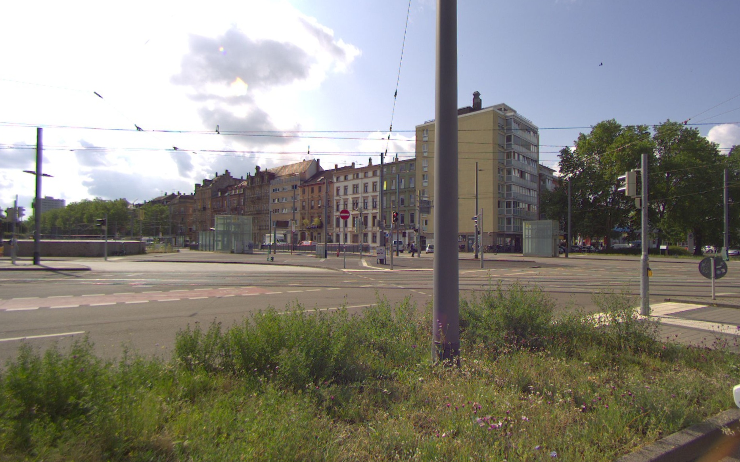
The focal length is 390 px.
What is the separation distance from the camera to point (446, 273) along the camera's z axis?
1790 cm

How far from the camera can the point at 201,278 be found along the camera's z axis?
14568 mm

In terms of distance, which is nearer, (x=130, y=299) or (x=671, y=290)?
(x=130, y=299)

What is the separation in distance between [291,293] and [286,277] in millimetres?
4324

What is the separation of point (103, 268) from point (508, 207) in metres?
59.9

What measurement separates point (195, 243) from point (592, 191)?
6056cm

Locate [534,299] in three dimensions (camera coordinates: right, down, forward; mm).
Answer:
(2808, 1118, 6611)

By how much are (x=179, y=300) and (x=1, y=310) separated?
3183 mm

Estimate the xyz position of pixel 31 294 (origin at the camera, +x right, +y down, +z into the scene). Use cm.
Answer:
(-854, 155, 993)

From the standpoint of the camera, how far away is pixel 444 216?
228 feet

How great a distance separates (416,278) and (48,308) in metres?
11.2

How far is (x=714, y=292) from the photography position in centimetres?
1189

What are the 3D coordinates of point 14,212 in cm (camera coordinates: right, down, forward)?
(-2045, -101, 2266)

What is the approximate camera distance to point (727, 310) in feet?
28.5

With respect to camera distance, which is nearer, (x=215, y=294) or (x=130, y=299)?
(x=130, y=299)

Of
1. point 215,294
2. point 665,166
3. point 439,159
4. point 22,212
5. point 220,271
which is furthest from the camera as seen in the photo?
point 439,159

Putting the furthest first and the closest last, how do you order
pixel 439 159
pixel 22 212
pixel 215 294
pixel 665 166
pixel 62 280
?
pixel 439 159 → pixel 665 166 → pixel 22 212 → pixel 62 280 → pixel 215 294

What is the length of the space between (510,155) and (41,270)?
63457 mm

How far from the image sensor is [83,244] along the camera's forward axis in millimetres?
33627

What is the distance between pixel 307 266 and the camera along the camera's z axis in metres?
20.7

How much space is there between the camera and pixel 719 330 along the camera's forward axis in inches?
268

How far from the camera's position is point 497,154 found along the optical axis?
65.2 m
